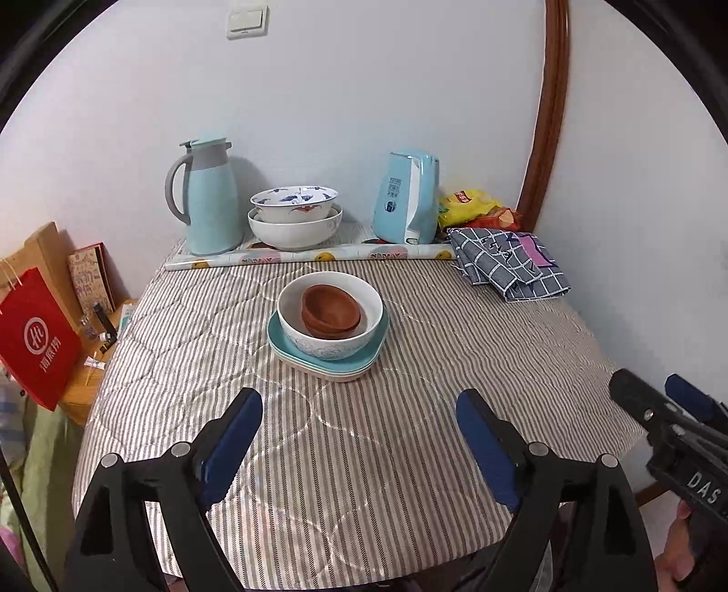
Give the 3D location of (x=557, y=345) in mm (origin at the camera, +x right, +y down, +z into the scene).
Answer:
(351, 52, 406)

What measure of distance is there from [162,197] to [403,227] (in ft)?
1.914

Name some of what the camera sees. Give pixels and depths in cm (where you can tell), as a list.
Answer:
- folded checked cloth [510,267]
- table [410,456]: 26.2 cm
- rolled patterned mat [309,255]: 50.3 cm
- white bowl [332,339]
- pale blue thermos jug [207,205]: 44.8 cm
- red paper bag [39,339]

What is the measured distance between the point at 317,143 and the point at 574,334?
67.7 centimetres

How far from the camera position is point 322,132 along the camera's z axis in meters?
0.522

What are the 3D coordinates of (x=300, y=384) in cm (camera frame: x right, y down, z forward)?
(-7.0, 8.0, 31.9)

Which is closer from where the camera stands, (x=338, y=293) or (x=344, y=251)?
(x=338, y=293)

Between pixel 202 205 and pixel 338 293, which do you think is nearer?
pixel 338 293

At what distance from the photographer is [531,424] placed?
0.953ft

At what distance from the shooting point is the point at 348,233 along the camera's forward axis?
24.39 inches

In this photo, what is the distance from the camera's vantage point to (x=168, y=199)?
0.396 m

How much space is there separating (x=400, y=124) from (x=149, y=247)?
2.330ft

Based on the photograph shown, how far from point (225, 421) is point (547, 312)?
0.578 metres

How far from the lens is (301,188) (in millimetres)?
585

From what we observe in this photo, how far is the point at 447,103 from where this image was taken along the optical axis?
0.508 meters

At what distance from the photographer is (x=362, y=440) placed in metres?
0.273

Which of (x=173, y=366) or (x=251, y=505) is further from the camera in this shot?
(x=173, y=366)

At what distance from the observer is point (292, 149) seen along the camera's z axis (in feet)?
1.749
